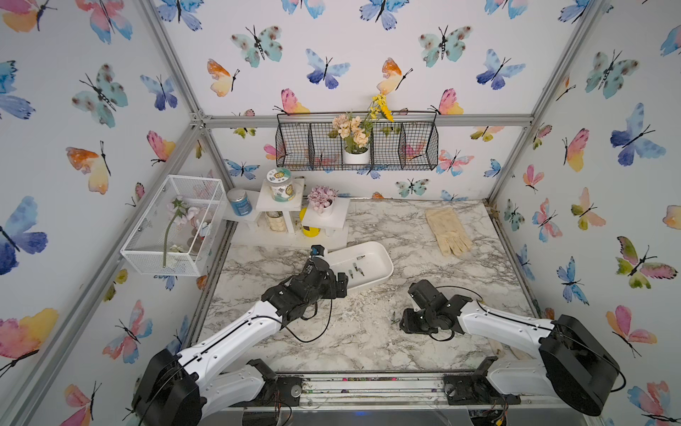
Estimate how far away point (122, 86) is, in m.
0.67
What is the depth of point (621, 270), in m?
0.66
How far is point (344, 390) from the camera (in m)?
0.77
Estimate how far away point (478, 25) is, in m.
0.76
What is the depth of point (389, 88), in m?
0.90
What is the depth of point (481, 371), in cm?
65.7
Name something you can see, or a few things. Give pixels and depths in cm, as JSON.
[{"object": "blue tin can", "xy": [238, 198], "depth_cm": 90.9}, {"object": "artificial flower stem", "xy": [181, 213], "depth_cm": 76.3}, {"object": "green lidded jar", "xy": [282, 190], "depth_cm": 86.6}, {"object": "beige work glove", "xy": [444, 222], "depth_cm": 115.4}, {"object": "white stepped display shelf", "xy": [272, 224], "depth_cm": 107.1}, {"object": "pink flower pot", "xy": [321, 198], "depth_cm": 88.3}]
